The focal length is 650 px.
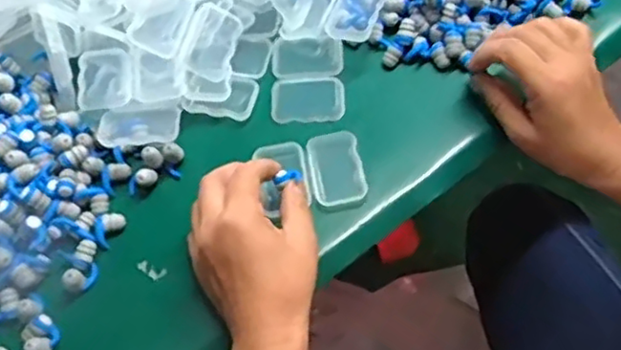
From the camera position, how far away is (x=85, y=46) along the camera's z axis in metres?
0.504

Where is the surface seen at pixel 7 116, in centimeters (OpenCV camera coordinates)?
(-22.2, -4.3, 48.7)

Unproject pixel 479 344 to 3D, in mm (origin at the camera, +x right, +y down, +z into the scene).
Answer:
(182, 183, 698)

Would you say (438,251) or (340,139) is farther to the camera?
(438,251)

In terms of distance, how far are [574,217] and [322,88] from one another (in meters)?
0.321

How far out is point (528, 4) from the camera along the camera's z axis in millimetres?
506

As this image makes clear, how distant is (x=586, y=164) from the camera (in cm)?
43.8

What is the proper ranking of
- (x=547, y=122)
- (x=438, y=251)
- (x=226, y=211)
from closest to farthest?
(x=226, y=211) < (x=547, y=122) < (x=438, y=251)

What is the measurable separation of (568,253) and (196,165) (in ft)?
1.240

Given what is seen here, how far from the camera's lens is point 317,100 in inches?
19.55

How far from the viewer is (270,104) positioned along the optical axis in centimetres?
50.3

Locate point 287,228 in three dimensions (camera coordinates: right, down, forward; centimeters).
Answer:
(-1.4, 3.3, 40.8)

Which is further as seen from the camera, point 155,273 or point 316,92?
point 316,92

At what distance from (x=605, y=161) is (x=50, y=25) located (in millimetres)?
400

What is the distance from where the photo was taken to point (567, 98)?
1.380 feet

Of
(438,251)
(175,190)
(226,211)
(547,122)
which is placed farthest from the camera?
(438,251)

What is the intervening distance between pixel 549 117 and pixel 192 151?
0.842 ft

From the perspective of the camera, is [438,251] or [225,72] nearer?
[225,72]

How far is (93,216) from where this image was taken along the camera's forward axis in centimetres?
46.8

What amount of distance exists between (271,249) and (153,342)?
0.113 meters

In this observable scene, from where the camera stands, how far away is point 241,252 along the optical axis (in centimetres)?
38.6

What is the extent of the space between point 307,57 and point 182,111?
11.1cm

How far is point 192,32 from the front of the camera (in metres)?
0.493
